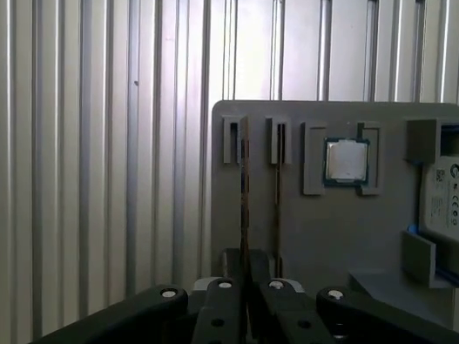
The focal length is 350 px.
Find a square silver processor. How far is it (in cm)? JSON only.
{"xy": [346, 155], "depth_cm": 26.6}
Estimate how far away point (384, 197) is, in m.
0.280
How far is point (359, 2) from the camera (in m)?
0.280
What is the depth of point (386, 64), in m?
0.283
